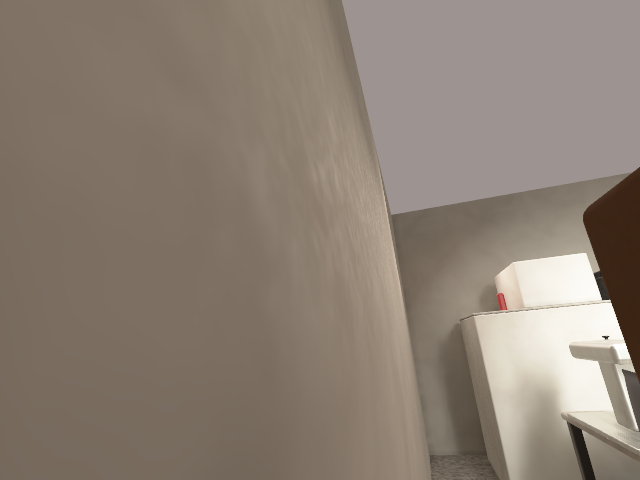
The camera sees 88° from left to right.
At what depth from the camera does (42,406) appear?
93 mm

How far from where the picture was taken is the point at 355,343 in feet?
1.84

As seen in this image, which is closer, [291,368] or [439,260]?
[291,368]

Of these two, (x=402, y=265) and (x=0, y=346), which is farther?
(x=402, y=265)

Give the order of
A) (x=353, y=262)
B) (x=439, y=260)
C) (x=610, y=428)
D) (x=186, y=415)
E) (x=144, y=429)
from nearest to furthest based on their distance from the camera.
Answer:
1. (x=144, y=429)
2. (x=186, y=415)
3. (x=353, y=262)
4. (x=610, y=428)
5. (x=439, y=260)

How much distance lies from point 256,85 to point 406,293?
432.6 centimetres

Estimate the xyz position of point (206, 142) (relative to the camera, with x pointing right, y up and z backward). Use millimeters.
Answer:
(-69, 60, -201)

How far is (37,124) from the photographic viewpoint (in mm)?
105

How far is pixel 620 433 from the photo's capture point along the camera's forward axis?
1640mm

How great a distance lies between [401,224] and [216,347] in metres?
4.63

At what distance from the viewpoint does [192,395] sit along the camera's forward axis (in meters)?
0.15

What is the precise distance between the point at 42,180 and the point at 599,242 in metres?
0.34

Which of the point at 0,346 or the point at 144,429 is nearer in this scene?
the point at 0,346

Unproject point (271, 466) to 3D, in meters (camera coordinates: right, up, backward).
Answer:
(-0.032, -0.147, -0.214)

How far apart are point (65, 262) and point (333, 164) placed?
1.847 feet

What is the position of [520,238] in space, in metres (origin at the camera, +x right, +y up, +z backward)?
(2.533, 0.019, -4.165)

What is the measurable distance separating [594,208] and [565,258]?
336.7 centimetres

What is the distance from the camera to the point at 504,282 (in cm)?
344.8

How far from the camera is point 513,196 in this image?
4325 millimetres

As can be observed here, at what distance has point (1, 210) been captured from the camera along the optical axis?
9.2 centimetres

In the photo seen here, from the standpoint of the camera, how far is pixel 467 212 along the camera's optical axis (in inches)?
174.54

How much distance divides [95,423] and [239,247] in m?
0.13

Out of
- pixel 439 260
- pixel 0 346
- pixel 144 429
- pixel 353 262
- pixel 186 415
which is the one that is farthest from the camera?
pixel 439 260
